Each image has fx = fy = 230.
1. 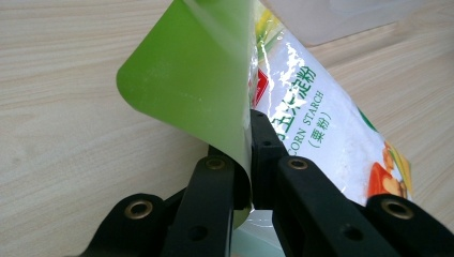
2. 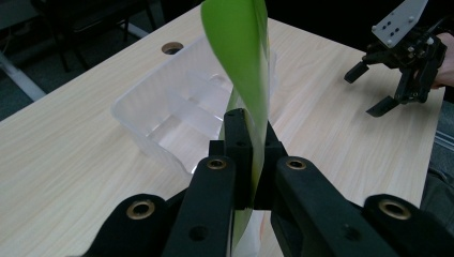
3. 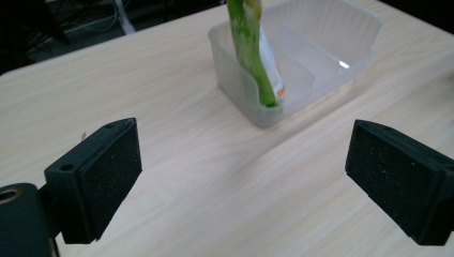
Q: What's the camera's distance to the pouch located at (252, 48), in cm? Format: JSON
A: {"value_cm": 23.1}
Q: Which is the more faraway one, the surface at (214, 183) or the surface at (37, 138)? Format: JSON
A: {"value": "surface at (37, 138)"}
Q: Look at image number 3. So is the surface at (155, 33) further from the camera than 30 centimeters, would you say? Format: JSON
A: {"value": true}
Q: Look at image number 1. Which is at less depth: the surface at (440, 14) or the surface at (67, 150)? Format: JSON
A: {"value": "surface at (67, 150)"}
